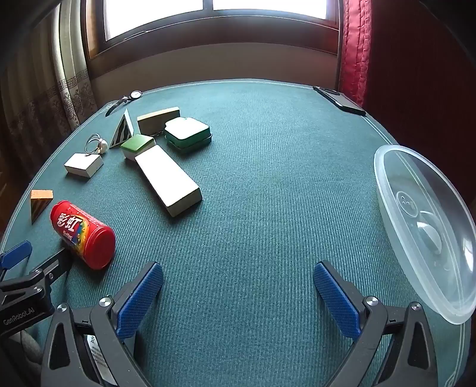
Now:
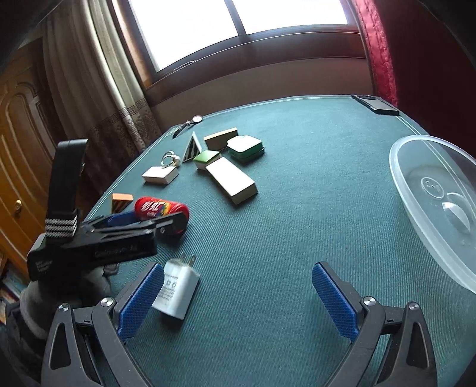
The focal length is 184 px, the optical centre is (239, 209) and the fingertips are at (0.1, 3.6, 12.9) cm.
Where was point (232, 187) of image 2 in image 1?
[167, 193]
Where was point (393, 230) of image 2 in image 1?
[373, 257]
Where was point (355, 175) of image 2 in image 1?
[327, 183]
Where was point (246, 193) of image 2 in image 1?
[187, 201]
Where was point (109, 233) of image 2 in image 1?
[8, 292]
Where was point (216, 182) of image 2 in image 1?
[147, 182]
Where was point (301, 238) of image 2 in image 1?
[267, 274]
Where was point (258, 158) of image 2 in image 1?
[203, 149]
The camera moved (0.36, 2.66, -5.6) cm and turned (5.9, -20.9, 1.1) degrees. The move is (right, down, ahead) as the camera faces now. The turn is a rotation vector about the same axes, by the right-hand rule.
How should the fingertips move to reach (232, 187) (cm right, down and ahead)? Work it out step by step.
In image 1: (167, 193)
Lens distortion: small
With the camera's turn undone = (167, 193) rotated by (-5.9, 20.9, -1.1) degrees = (238, 213)
Disparity in y = 213 - 187 = 26 px
Pixels from centre = 213 - 209 = 4 px
Depth = (focal length × move down - pixels from centre × move ahead) / disparity = (184 × 2.66 - 4 × (-5.6)) / 26 = (489.44 - (-22.4)) / 26 = 511.84 / 26 = 19.7 cm
Right of the camera = (x - centre x) × depth / focal length = (232 - 239) × 19.7 / 184 = -0.7 cm
Down from the camera = (y - centre y) × depth / focal length = (187 - 209) × 19.7 / 184 = -2.4 cm
From the fingertips = (right, down, depth) - fingertips = (-0.7, -2.4, 19.7) - (0.1, 3.6, 12.9) = (-0.8, -6.0, 6.8) cm
Between the fingers? no
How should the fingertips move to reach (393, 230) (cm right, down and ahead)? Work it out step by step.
In image 1: (373, 257)
Lens distortion: significant, but it mostly cancels in the depth
With the camera's turn undone = (373, 257) rotated by (-5.9, 20.9, -1.1) degrees = (536, 303)
Disparity in x = 536 - 393 = 143 px
Pixels from centre = 536 - 239 = 297 px
Depth = (focal length × move right - pixels from centre × move ahead) / disparity = (184 × 0.36 - 297 × (-5.6)) / 143 = (66.24 - (-1663.2)) / 143 = 1729.44 / 143 = 12.1 cm
Right of the camera ≈ 13.9 cm
Down from the camera ≈ 1.9 cm
From the fingertips = (right, down, depth) - fingertips = (13.9, 1.9, 12.1) - (0.1, 3.6, 12.9) = (13.8, -1.7, -0.8) cm
Between the fingers? no
